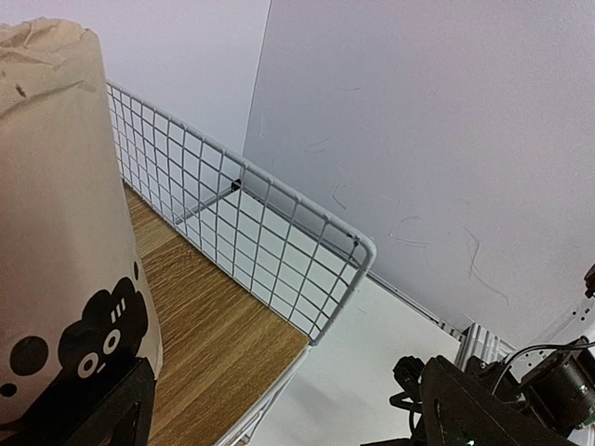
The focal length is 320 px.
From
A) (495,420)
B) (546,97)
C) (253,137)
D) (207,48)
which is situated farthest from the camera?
(253,137)

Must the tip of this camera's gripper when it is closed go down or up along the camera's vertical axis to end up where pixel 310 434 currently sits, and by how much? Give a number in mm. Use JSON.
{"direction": "down", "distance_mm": 311}

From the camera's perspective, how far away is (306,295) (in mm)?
661

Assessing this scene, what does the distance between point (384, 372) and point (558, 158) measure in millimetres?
518

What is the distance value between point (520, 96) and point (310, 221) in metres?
0.571

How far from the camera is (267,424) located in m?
0.447

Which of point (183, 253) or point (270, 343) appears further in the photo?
point (183, 253)

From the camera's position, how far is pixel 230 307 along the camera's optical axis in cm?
15.2

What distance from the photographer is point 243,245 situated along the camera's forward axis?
0.729 meters

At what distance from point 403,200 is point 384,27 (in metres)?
0.352

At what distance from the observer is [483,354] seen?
601 mm

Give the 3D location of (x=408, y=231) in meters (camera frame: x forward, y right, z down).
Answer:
(0.660, 0.262, 0.031)

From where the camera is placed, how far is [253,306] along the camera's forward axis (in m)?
0.156

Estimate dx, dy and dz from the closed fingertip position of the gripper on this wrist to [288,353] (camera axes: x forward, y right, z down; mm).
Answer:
(47, 0, 11)

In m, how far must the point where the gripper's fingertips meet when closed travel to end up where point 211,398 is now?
0.047

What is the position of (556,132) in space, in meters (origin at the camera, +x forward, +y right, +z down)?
(0.389, 0.453, -0.145)

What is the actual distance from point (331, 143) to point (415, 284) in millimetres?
387

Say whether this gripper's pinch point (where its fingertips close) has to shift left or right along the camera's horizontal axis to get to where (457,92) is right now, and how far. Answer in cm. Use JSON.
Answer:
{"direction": "right", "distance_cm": 29.8}

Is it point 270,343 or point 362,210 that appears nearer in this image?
point 270,343

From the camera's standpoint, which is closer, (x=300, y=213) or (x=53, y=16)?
(x=53, y=16)

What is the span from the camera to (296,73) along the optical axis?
2.141 ft

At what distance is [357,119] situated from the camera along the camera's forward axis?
61.9 centimetres

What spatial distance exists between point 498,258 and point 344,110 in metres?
0.449

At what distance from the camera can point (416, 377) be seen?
0.959 ft

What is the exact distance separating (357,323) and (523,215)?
404 millimetres

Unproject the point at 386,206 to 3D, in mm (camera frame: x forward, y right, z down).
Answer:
(670, 213, -24)

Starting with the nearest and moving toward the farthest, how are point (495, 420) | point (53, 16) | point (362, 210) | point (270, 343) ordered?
1. point (495, 420)
2. point (270, 343)
3. point (53, 16)
4. point (362, 210)
